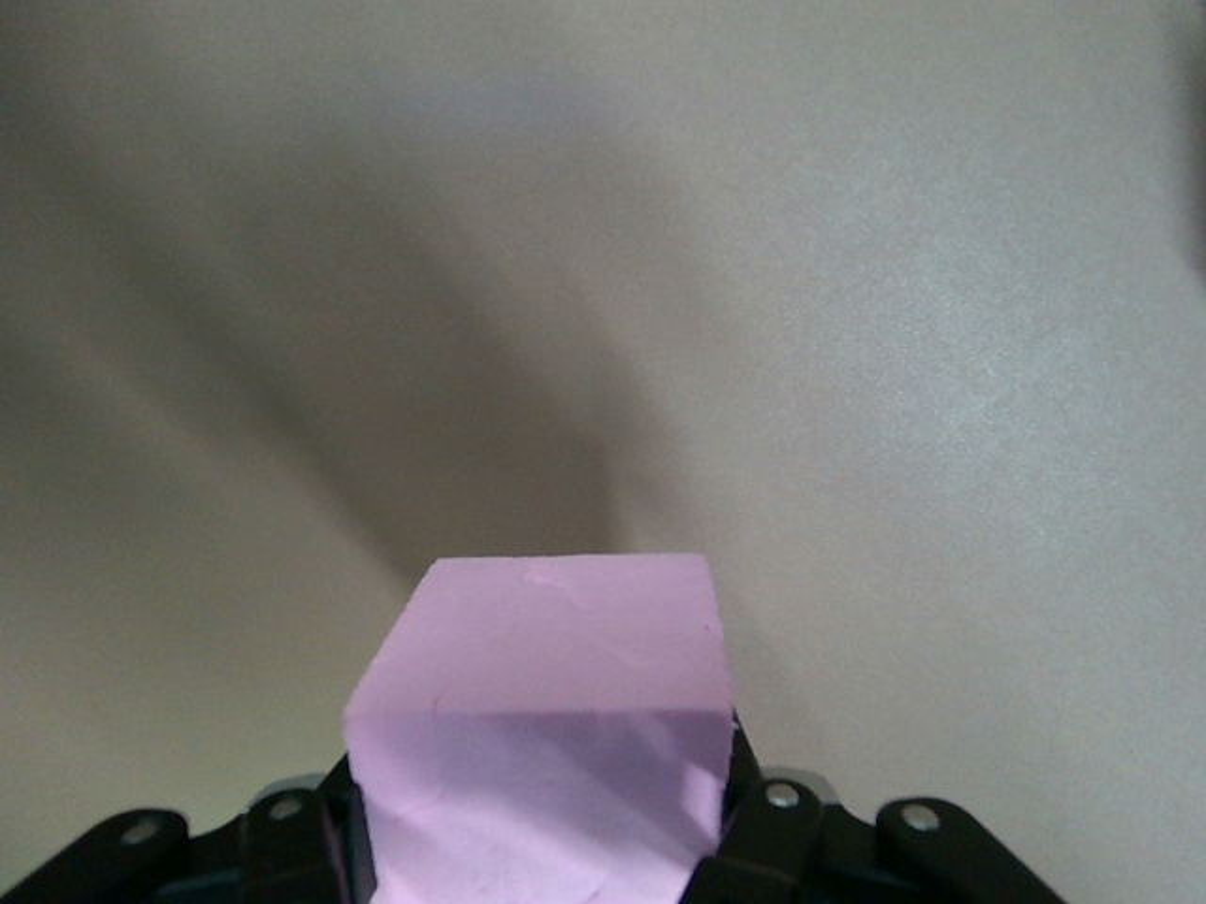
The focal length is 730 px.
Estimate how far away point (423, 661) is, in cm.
12.0
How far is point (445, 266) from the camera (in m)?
0.207
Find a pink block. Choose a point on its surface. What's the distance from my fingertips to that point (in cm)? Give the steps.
Where the fingertips would meet: at (559, 720), depth ≈ 16.4 cm
Pink block: at (537, 720), depth ≈ 10.7 cm
Ahead = object depth - fingertip depth = 10.7 - 16.4 = -5.7 cm
Right of the fingertips ≈ 0.1 cm
Down from the fingertips ≈ -2.1 cm
Distance = sqrt(ahead^2 + right^2 + down^2) = sqrt((-5.7)^2 + 0.1^2 + (-2.1)^2) = 6.1 cm
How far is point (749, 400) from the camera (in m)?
0.208
